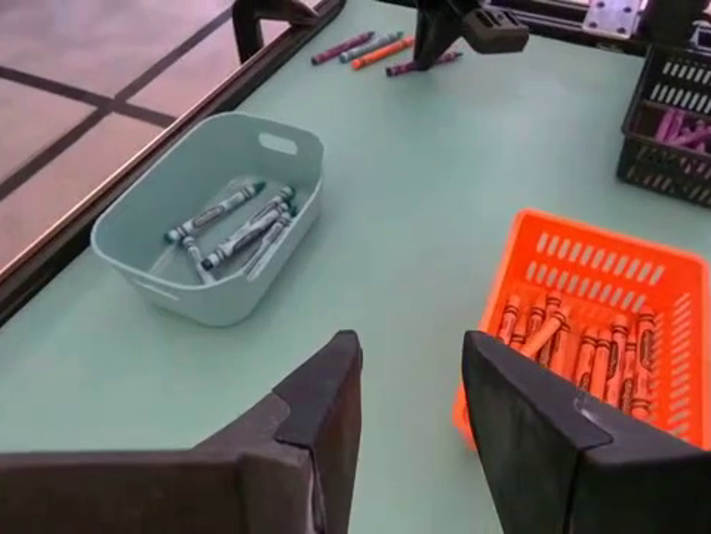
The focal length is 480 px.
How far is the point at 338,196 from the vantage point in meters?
0.432

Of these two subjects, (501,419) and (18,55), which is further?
(18,55)

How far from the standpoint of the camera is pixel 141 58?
2268 mm

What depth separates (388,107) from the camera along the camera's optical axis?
1.699ft

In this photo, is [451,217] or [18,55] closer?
[451,217]

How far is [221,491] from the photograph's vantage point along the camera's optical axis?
3.6 centimetres

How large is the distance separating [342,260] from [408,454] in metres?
0.158

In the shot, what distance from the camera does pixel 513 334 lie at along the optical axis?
322mm

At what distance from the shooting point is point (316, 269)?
38.2cm

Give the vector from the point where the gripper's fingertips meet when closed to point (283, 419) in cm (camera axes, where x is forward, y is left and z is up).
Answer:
(-4.2, 2.3, -0.1)

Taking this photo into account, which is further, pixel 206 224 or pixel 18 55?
pixel 18 55

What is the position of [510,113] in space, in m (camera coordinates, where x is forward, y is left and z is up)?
(0.501, -0.163, 0.161)

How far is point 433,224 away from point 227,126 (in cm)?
18.9

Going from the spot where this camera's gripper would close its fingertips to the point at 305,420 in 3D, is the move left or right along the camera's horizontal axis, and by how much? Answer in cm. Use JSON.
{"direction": "left", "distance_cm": 2.0}

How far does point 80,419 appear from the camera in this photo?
311 millimetres

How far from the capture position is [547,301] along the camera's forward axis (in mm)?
336

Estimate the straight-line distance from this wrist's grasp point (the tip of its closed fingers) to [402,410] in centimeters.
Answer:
21.2

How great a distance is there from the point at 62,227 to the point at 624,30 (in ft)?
2.055

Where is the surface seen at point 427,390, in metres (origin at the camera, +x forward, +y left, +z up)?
(0.314, -0.047, -0.082)

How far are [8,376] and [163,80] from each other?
2.105 m

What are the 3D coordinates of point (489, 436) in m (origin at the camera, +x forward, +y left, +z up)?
(0.087, -0.025, -0.031)

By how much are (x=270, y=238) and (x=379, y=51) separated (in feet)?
1.028

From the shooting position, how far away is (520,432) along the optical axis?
74mm

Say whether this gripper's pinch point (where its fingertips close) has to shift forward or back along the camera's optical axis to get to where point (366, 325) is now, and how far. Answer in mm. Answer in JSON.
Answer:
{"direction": "forward", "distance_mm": 238}

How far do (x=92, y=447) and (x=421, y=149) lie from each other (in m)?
0.364

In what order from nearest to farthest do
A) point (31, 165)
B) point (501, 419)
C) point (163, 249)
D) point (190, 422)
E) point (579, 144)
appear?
point (501, 419) < point (190, 422) < point (163, 249) < point (579, 144) < point (31, 165)

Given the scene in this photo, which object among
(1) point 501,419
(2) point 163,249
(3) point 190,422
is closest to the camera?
(1) point 501,419
